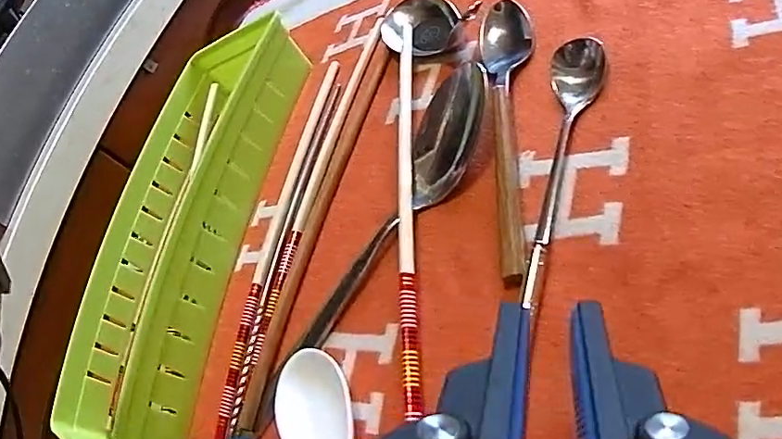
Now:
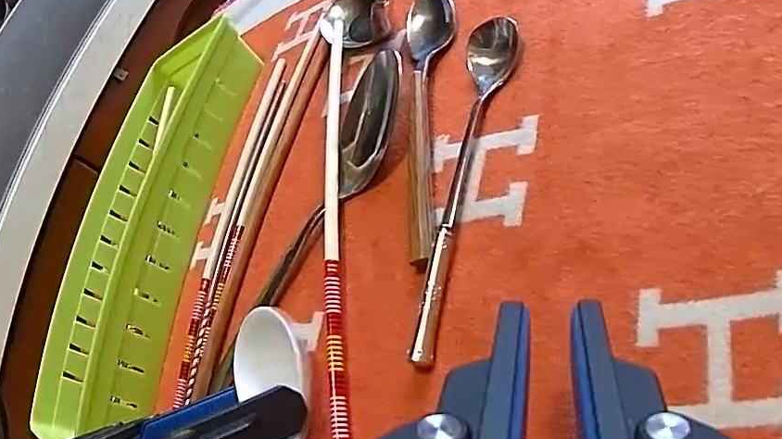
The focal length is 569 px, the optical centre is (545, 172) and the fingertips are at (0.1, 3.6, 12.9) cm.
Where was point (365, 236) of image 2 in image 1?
[445, 249]
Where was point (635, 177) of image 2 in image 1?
[733, 202]
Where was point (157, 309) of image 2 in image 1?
[198, 312]
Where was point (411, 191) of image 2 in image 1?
[500, 206]
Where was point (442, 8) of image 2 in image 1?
[519, 23]
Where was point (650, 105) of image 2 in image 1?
[745, 133]
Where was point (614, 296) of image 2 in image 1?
[717, 315]
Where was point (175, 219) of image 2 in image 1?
[220, 219]
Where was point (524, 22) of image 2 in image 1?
[609, 44]
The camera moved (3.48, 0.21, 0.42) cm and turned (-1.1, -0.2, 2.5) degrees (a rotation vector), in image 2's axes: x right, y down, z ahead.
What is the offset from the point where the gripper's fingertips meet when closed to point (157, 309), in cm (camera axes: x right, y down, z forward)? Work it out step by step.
Same point in image 1: (198, 312)
Lens distortion: too large to triangulate
Estimated depth ≈ 25.5 cm
Right of the camera ≈ -21.6 cm
Down from the camera ≈ 7.6 cm
From the fingertips = (right, down, depth) − fingertips = (-21.6, 7.6, 25.5) − (0.1, 3.6, 12.9) = (-21.7, 4.0, 12.6) cm
Between the fingers? no
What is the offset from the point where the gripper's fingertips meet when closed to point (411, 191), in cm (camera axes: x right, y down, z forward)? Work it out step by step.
Same point in image 1: (500, 206)
Lens distortion: small
Corrected for the turn = (500, 206) rotated by (1.1, 0.2, -2.5) degrees = (503, 197)
Disparity in x = 503 − 411 = 92 px
Pixels from centre = 503 − 545 = -42 px
Depth = (focal length × move right − pixels from centre × move ahead) ÷ disparity = (569 × 3.48 − (-42) × 0.42) ÷ 92 = (1980.12 − (-17.64)) ÷ 92 = 1997.76 ÷ 92 = 21.7 cm
Right of the camera = (x − centre x) × depth ÷ focal length = (411 − 545) × 21.7 ÷ 569 = -5.1 cm
Down from the camera = (y − centre y) × depth ÷ focal length = (191 − 172) × 21.7 ÷ 569 = 0.7 cm
From the fingertips = (right, down, depth) − fingertips = (-5.1, 0.7, 21.7) − (0.1, 3.6, 12.9) = (-5.2, -2.9, 8.8) cm
Between the fingers? no
